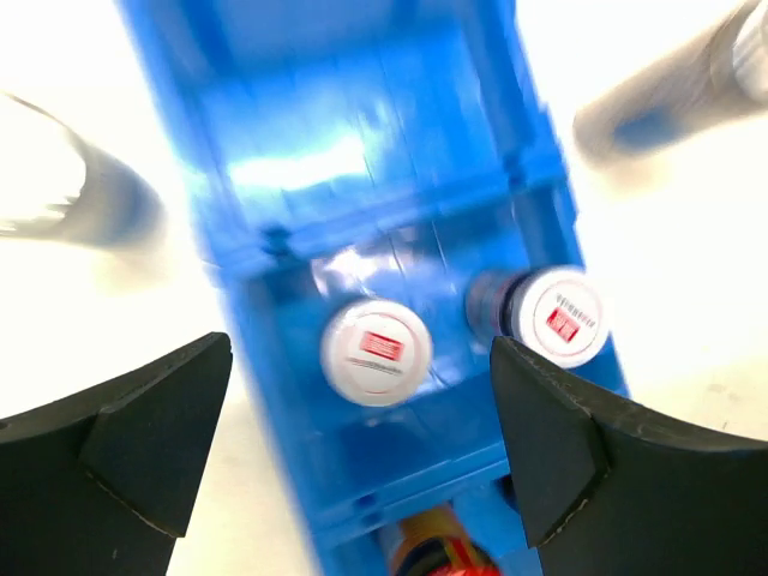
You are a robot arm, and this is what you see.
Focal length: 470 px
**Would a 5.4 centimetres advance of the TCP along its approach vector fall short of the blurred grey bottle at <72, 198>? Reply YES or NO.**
YES

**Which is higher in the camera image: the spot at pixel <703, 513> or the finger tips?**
the finger tips

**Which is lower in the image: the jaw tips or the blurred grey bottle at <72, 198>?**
the jaw tips

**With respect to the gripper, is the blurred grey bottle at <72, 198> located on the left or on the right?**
left

